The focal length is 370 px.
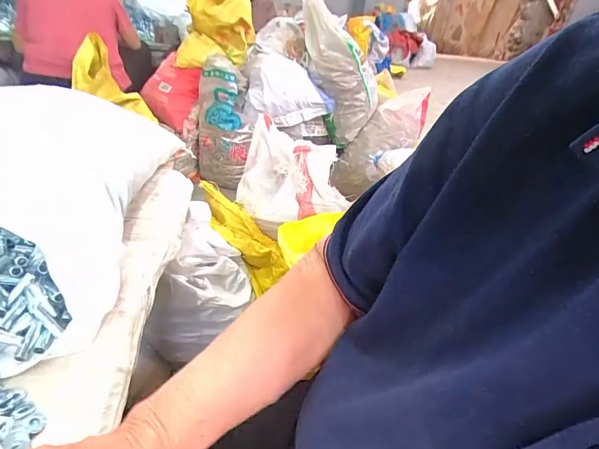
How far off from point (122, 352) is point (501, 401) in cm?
37.5

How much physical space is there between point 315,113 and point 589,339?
1543 mm

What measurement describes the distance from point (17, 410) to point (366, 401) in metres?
0.315

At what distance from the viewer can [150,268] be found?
0.524 meters

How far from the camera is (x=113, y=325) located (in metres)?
0.428

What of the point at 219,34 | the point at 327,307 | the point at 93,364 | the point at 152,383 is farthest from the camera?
the point at 219,34

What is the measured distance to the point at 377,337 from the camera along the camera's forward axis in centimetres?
26.3

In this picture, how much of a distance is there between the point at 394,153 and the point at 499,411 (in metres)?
0.885

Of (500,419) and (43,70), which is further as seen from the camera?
(43,70)

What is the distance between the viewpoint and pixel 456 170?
21.2cm

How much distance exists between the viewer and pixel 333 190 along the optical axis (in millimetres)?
1017

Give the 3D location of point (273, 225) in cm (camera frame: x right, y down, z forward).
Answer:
(-6.4, 0.2, 92.4)

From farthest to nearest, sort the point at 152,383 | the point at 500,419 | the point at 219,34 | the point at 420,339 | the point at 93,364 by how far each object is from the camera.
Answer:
the point at 219,34 → the point at 152,383 → the point at 93,364 → the point at 420,339 → the point at 500,419

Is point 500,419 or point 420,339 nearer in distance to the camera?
point 500,419

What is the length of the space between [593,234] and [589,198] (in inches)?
0.58

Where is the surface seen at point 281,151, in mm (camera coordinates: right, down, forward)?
(-48, -195, 994)

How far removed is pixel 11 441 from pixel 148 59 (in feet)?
6.237

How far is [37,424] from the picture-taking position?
1.071 ft

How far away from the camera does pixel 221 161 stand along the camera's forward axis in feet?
5.262

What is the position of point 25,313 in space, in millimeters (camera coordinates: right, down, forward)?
(-294, 95, 398)

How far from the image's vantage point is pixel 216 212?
0.940 m

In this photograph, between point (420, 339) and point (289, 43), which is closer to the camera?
point (420, 339)

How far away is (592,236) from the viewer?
0.503 ft
